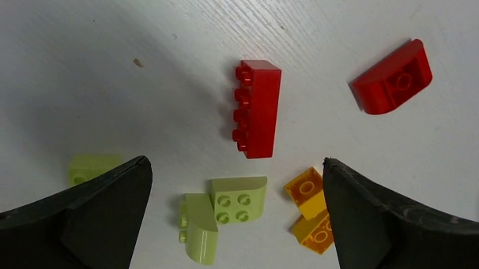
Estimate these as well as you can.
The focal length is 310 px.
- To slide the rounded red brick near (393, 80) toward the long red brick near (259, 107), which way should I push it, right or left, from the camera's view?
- left
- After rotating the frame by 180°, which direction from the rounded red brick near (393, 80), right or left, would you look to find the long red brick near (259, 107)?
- right
